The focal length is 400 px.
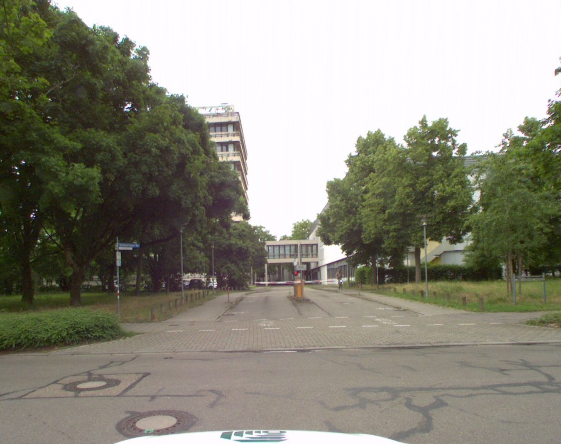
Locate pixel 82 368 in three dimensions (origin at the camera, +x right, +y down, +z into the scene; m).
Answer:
(-3.77, 2.73, 7.10)

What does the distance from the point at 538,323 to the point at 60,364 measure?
1279cm

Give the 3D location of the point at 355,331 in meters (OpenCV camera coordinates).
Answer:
(2.07, 3.03, 11.13)

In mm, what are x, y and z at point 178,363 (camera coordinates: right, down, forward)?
(-1959, 2664, 7312)

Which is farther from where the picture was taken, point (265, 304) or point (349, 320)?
point (265, 304)

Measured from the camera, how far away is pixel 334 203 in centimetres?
3543

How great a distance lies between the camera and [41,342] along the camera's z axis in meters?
9.39

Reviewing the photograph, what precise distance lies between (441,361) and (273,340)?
4223 millimetres

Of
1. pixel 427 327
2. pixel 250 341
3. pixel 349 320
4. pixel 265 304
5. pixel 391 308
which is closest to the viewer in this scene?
pixel 250 341

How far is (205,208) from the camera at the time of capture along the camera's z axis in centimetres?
2193

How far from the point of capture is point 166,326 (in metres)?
13.2

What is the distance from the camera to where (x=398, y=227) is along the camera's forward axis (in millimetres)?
28607

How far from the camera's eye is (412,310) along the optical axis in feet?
54.3

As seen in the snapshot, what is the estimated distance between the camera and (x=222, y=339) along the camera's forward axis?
1029 cm

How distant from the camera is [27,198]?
15232 mm

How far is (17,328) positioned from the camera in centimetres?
922

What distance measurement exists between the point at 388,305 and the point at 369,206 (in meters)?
15.0

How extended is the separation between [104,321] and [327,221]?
28367 millimetres

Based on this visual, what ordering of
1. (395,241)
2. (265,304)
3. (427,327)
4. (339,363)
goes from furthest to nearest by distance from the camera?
(395,241)
(265,304)
(427,327)
(339,363)

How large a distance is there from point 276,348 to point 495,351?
4.57 m

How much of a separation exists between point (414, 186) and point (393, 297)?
8.96 m

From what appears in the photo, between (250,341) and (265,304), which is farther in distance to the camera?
(265,304)

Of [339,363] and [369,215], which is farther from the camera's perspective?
[369,215]
